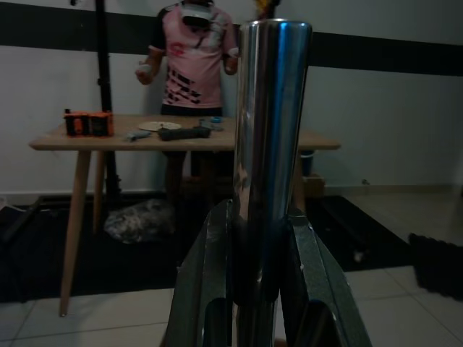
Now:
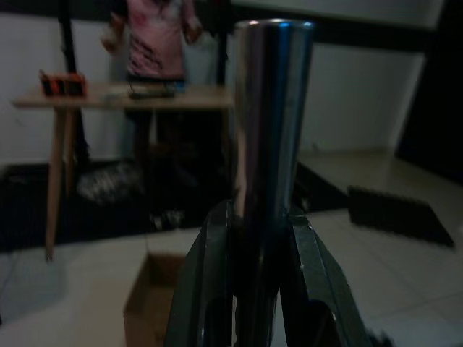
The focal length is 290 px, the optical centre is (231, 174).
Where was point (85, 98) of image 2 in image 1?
[109, 136]
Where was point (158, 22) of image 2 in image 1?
[197, 53]
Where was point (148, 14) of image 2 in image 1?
[187, 45]
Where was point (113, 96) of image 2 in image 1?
[141, 134]
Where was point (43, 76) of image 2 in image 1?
[68, 114]
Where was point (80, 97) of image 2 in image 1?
[105, 135]
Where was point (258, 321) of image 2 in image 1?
on the gripper
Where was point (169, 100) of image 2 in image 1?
[203, 138]
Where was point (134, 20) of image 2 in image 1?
[172, 52]
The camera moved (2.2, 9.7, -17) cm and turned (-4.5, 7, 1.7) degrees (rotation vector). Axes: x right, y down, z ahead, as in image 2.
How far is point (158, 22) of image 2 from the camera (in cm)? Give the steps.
Match in image 1: (197, 53)
Lens distortion: small
With the camera's turn undone = (197, 53) rotated by (4.5, -7, -1.7) degrees = (154, 24)
Disparity in x = 154 - 158 = -4 px, too small to triangulate
Depth: about 142.9 cm
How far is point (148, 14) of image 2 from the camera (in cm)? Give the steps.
Match in image 1: (187, 45)
Lens distortion: small
With the camera's turn undone = (187, 45) rotated by (4.5, -7, -1.7) degrees = (143, 15)
Disparity in x = 143 - 148 = -5 px, too small to triangulate
Depth: about 141.3 cm
